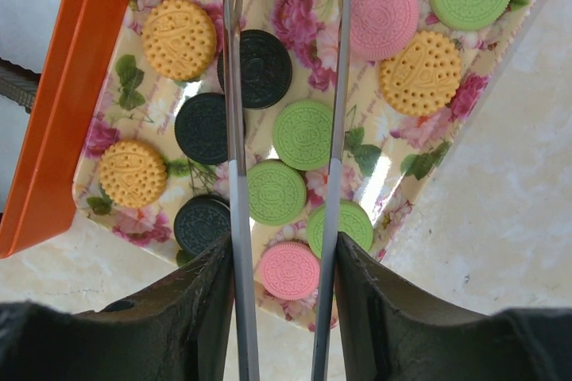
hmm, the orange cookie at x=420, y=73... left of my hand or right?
right
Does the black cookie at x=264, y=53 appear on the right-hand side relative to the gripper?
no
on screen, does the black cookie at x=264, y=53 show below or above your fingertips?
above
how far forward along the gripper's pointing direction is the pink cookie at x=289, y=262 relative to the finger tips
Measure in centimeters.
approximately 3.8cm
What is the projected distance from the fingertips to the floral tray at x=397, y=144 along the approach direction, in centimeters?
approximately 8.6cm
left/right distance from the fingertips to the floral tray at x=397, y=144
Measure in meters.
0.070m to the right
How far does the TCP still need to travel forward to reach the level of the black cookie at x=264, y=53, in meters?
approximately 0.116m
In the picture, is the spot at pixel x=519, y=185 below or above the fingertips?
above
